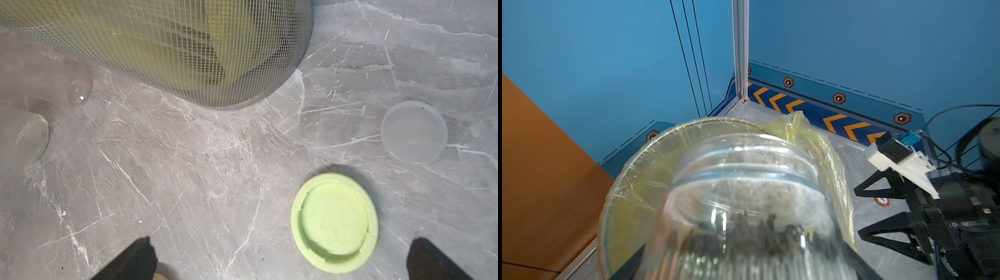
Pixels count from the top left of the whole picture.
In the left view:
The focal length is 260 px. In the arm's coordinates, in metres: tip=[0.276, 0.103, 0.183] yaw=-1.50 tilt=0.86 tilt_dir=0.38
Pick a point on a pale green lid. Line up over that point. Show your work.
Pale green lid: at (334, 224)
Spot straight below the gripper: (341, 223)
Offset right in the picture ≈ -0.006 m
Offset up in the picture ≈ -0.003 m
Picture right, in the arm's axes = (cos(yaw), sin(yaw)) = (cos(-1.50), sin(-1.50)) = (0.071, -0.997)
Picture up, in the arm's axes = (-sin(yaw), cos(yaw)) = (0.997, 0.071)
Move = offset right * picture right + offset up * picture up = -0.006 * (0.071, -0.997) + (-0.003) * (0.997, 0.071) = (-0.003, 0.006) m
Goal = tip + move = (0.276, 0.103) + (-0.003, 0.006) = (0.273, 0.109) m
Length of the move = sqrt((-0.003)^2 + 0.006^2) = 0.007 m
Already lined up (within 0.02 m)? 0.007 < 0.02, so yes
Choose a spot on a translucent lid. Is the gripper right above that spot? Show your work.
Translucent lid: at (413, 131)
Spot straight below the gripper: (341, 223)
Offset right in the picture ≈ 0.072 m
Offset up in the picture ≈ 0.074 m
Picture right, in the arm's axes = (cos(yaw), sin(yaw)) = (cos(-1.50), sin(-1.50)) = (0.071, -0.997)
Picture up, in the arm's axes = (-sin(yaw), cos(yaw)) = (0.997, 0.071)
Move = offset right * picture right + offset up * picture up = 0.072 * (0.071, -0.997) + 0.074 * (0.997, 0.071) = (0.079, -0.067) m
Goal = tip + move = (0.276, 0.103) + (0.079, -0.067) = (0.355, 0.036) m
Length of the move = sqrt(0.079^2 + (-0.067)^2) = 0.104 m
Lined up (within 0.02 m)? 0.104 >= 0.02, so no
